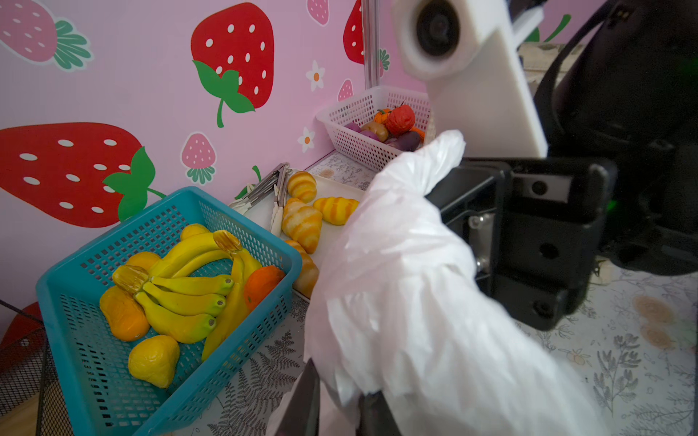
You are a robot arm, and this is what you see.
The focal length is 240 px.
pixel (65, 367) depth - 270 millimetres
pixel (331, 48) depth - 630 millimetres
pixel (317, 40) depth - 594 millimetres
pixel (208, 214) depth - 480 millimetres
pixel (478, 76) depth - 103 millimetres
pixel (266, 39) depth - 514 millimetres
